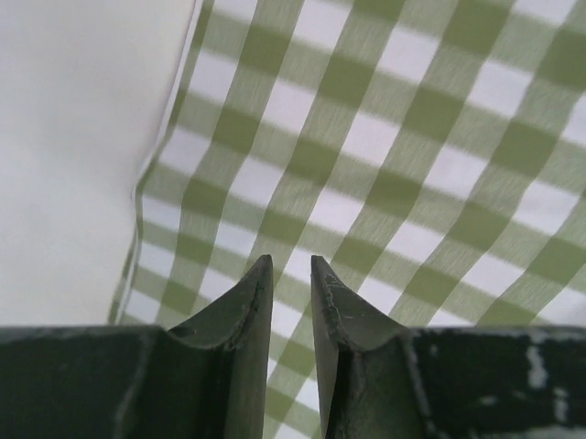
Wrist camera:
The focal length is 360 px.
1. Say the depth of pixel <470, 125>.
Approximately 193 mm.
2. Find the distance between pixel <539, 159> and pixel <238, 135>.
Best guess: 171 mm.
3. How much distance separates the camera from pixel <195, 283>?
260 mm from the camera.
4. Camera distance of pixel <376, 264>?
Pixel <376, 264> sits about 225 mm away.
5. Which has the lower depth value, pixel <516, 84> or pixel <238, 135>?
The nearer one is pixel <516, 84>.
6. Would you say pixel <539, 159> lies more than 240 mm from where the camera is?
no
7. What distance is pixel <340, 130> from the camera at?
I'd estimate 209 mm.
